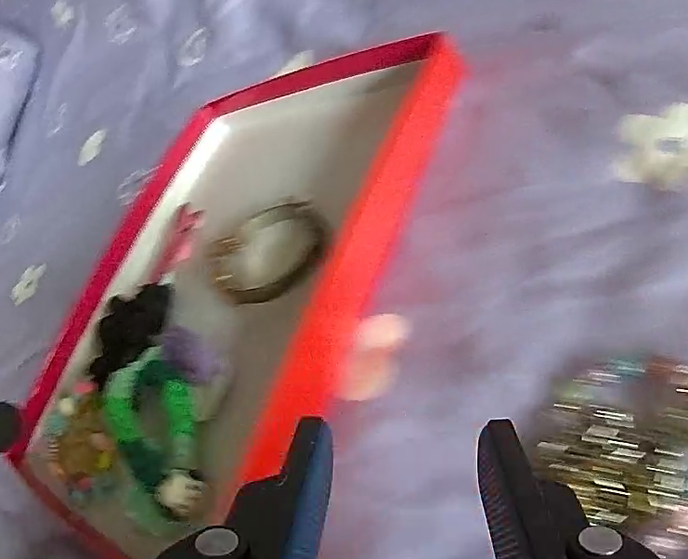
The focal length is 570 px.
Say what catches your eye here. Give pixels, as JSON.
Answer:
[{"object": "mixed bead bracelets", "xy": [643, 438]}]

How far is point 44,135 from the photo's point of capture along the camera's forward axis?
0.618 meters

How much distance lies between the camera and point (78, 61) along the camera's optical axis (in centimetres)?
59.8

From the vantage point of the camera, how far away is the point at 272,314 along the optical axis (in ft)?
0.845

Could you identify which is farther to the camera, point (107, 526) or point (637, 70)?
point (107, 526)

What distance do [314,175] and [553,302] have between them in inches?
6.47

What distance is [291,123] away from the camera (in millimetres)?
356

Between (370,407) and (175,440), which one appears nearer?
(370,407)

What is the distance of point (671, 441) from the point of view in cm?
13.2

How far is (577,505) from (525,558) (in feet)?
0.054

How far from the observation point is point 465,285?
0.207 metres

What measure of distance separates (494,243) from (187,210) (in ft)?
0.683

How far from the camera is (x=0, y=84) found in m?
0.634

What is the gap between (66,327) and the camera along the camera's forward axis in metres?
0.331

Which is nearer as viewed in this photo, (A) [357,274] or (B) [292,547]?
(B) [292,547]

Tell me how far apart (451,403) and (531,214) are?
0.260 ft

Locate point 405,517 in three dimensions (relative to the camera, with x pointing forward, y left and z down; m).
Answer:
(0.164, -0.018, 0.073)

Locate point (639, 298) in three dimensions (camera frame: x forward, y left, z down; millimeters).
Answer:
(164, -93, 6)
